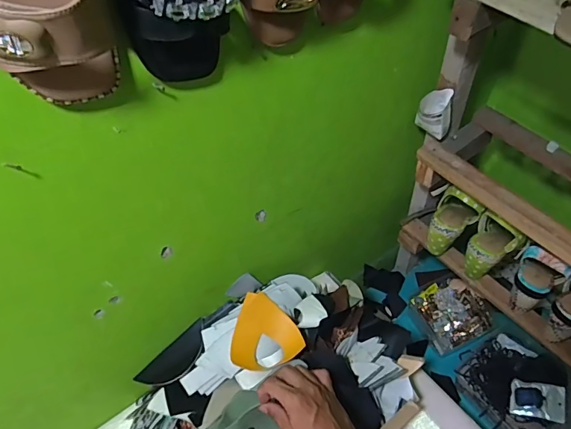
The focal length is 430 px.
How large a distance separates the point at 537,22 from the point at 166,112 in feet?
1.40

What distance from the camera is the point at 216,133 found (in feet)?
1.77

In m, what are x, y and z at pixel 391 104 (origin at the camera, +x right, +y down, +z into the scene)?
(0.181, -0.182, 0.719)

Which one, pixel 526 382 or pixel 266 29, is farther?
pixel 526 382

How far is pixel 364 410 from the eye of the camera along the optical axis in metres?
0.62

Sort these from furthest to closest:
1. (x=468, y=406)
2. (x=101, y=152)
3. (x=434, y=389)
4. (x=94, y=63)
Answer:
(x=468, y=406)
(x=434, y=389)
(x=101, y=152)
(x=94, y=63)

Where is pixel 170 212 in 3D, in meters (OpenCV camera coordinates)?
(-0.138, 0.000, 0.567)

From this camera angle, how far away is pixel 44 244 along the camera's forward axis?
0.49 meters

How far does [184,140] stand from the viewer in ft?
1.69

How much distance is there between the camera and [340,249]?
949mm

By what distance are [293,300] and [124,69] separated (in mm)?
419

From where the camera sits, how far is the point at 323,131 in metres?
0.66

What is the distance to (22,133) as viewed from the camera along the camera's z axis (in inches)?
16.16

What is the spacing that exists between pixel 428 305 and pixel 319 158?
0.47 m

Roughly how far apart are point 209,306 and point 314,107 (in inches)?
14.61

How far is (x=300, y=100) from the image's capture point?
58.8cm

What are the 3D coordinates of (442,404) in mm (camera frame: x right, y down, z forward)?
(281, 338, 720)

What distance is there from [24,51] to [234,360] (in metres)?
0.45

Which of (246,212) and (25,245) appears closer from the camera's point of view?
(25,245)

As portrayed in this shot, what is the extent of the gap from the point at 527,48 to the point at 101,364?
3.053ft

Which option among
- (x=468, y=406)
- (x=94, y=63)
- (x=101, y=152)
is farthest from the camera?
(x=468, y=406)

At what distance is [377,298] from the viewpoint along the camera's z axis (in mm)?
1021

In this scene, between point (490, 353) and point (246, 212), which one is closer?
point (246, 212)
